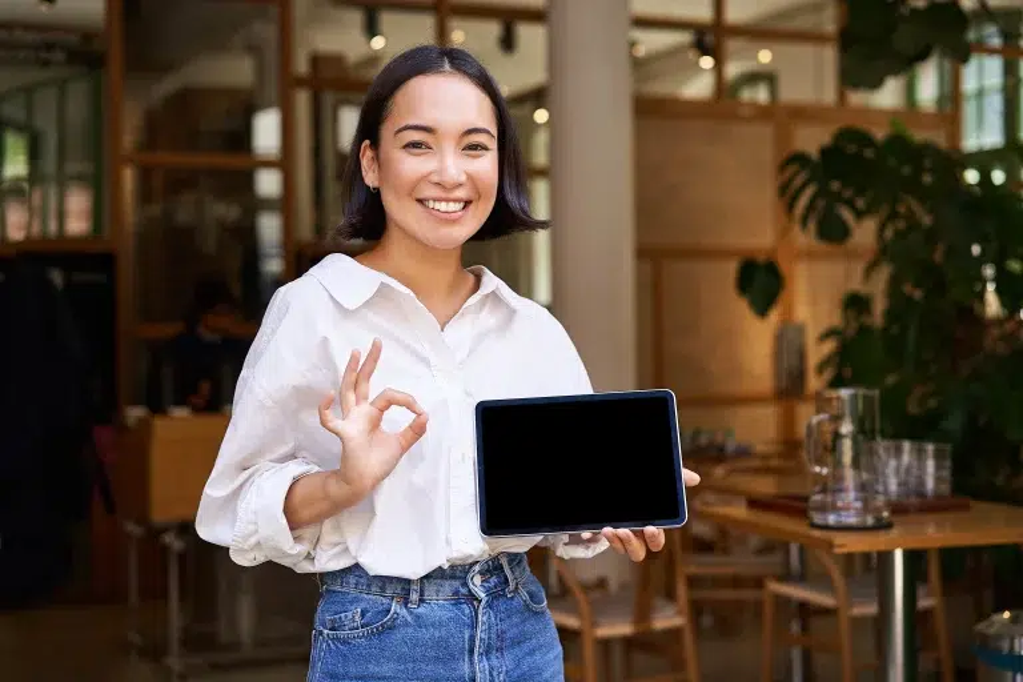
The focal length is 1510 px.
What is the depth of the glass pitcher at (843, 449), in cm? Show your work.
Opposite edges: (843, 387), (850, 529)
Real size ≈ 36.4 cm
Apparent size = √((850 - 843)² + (529 - 387)²) = 142 px
Distance = focal length · real size / apparent size = 1510 · 36.4 / 142 = 387.1 cm
